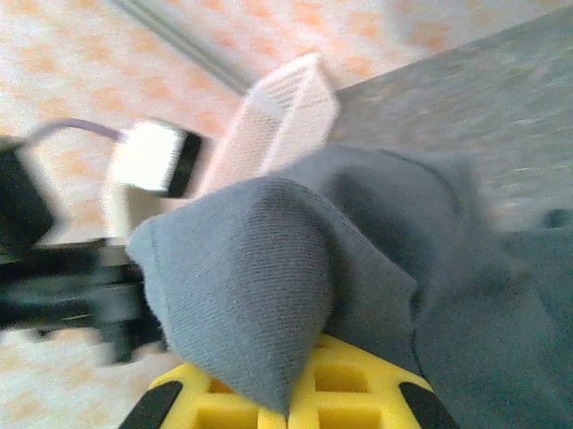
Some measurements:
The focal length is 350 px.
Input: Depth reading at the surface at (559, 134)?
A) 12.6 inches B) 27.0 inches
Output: A
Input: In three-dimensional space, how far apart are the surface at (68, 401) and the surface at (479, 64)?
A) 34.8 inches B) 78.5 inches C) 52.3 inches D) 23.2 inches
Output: A
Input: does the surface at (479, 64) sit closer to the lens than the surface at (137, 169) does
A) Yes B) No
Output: B
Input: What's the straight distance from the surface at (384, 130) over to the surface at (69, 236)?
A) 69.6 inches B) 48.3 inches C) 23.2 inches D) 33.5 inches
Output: C
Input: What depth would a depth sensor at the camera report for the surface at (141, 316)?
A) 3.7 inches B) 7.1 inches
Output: B
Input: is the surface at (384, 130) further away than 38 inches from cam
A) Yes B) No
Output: B
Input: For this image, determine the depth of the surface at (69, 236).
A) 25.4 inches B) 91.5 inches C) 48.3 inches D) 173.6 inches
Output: A
